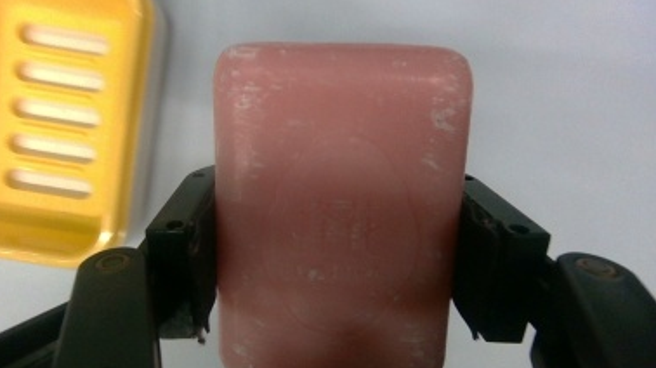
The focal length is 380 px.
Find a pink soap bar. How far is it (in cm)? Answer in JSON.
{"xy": [342, 115], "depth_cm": 6.4}
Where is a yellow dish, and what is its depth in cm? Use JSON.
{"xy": [37, 33], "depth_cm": 17.4}
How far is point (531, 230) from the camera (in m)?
0.065
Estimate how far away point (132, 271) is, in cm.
6.1
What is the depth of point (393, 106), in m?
0.064
